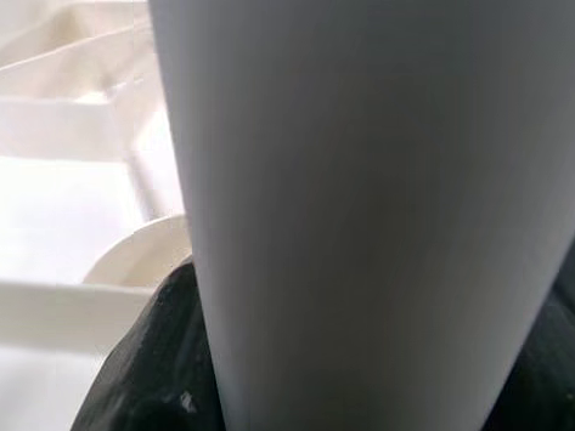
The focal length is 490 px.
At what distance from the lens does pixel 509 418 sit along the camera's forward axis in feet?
0.193

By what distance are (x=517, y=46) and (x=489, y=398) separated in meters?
0.040

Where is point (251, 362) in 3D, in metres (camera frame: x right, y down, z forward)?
(-0.004, 0.017, 0.057)

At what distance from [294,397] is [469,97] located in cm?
3.7

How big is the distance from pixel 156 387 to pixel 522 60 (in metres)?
0.051

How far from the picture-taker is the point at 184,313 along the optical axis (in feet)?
0.212

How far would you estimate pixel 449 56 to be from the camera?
0.042 metres

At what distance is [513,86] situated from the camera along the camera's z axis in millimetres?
44

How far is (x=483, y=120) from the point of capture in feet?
0.148

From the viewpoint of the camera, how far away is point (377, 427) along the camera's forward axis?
0.055 m

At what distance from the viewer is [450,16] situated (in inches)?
1.59

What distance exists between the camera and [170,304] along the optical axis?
0.216ft

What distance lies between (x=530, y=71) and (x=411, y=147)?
1.2 cm

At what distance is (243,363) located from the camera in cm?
5.8

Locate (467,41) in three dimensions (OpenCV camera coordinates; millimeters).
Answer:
(15, -15, 41)

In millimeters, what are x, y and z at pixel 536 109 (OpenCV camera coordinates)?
(23, -10, 45)
